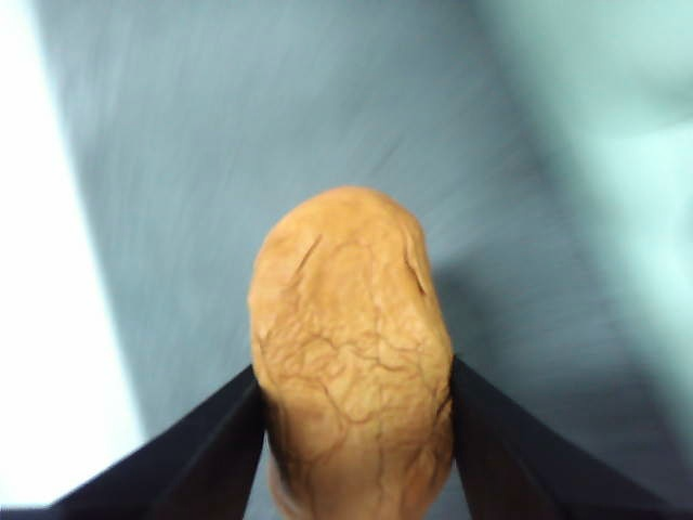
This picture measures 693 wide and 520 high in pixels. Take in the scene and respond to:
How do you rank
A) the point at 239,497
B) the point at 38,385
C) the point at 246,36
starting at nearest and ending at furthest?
the point at 239,497 → the point at 38,385 → the point at 246,36

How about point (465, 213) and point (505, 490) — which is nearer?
point (505, 490)

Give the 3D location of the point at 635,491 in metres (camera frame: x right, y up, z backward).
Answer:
(0.039, -0.033, -0.068)

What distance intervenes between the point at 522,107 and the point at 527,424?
178 millimetres

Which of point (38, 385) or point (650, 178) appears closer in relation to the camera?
point (650, 178)

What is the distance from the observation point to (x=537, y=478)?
7.2 centimetres

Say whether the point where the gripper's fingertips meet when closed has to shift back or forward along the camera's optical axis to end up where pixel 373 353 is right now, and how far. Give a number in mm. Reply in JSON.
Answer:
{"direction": "back", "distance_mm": 20}

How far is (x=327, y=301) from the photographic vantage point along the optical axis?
4.14 inches

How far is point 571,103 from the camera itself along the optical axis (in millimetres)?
179

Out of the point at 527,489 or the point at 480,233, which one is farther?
the point at 480,233

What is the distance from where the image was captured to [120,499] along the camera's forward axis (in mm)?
68

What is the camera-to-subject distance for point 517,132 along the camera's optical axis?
226 mm

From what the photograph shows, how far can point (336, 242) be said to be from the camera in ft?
0.352

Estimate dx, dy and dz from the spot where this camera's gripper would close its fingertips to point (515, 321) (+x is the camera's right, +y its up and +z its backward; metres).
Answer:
(0.069, 0.002, -0.089)

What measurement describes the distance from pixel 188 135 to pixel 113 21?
76mm

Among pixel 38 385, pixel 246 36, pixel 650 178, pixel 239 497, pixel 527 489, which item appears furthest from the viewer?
pixel 246 36

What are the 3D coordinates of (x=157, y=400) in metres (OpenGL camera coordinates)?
(-0.086, -0.062, -0.214)

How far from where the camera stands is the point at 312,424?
0.100 m

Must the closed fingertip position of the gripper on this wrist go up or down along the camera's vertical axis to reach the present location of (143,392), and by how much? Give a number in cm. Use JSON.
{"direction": "down", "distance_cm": 2.9}

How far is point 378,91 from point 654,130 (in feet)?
0.394

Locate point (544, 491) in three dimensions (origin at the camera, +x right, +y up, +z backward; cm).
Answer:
(2.7, -3.3, -6.9)

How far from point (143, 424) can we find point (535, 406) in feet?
0.549

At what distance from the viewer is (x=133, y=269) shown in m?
0.225

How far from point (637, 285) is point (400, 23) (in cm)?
16.0

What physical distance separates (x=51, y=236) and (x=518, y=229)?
216 millimetres

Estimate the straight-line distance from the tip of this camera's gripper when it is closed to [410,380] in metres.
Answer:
0.024

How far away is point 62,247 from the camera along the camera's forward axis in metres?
0.229
